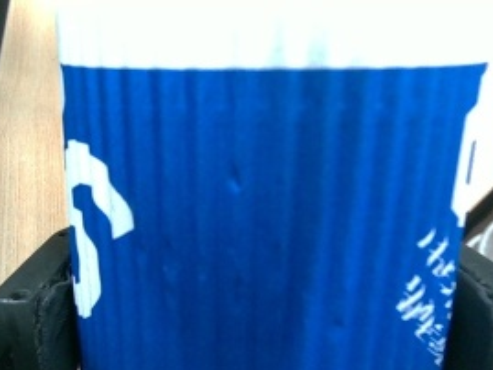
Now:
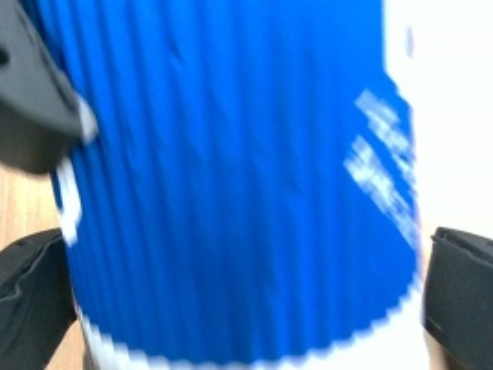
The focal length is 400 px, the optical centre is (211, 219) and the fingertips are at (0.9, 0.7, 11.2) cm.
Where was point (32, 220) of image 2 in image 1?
[15, 184]
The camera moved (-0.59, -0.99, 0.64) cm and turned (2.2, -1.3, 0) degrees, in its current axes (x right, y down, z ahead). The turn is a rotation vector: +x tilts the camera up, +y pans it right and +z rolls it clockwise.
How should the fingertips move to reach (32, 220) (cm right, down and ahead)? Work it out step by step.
Match in image 1: (15, 184)
Lens distortion: small
Without the rotation = (15, 184) rotated by (-2.2, 1.3, 0) degrees = (27, 200)
Disparity in y = 200 - 220 = -20 px
Pixels from centre = 200 - 219 = -19 px
Depth = (focal length * move down - pixels from centre * move ahead) / disparity = (400 * (-0.99) - (-19) * 0.64) / (-20) = (-396 - (-12.16)) / (-20) = -383.84 / (-20) = 19.2 cm
Right of the camera = (x - centre x) * depth / focal length = (32 - 211) * 19.2 / 400 = -8.6 cm
Down from the camera = (y - centre y) * depth / focal length = (220 - 219) * 19.2 / 400 = 0.0 cm
Offset = (right, down, depth) - fingertips = (-8.6, 0.0, 19.2) - (0.9, 0.7, 11.2) = (-9.5, -0.7, 8.0) cm
Between the fingers? no
